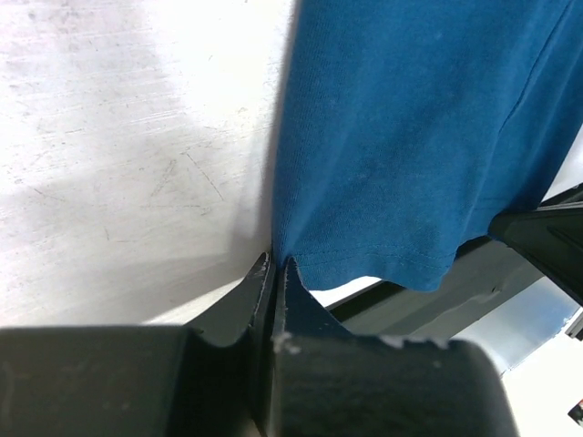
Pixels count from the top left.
the spot at pixel (565, 115) vs the spot at pixel (249, 400) nearer camera:
The spot at pixel (249, 400)
the spot at pixel (402, 219) depth value:
7.0 inches
depth to the spot at pixel (562, 187):
11.1 inches
the spot at pixel (266, 53) camera depth:
3.9 inches
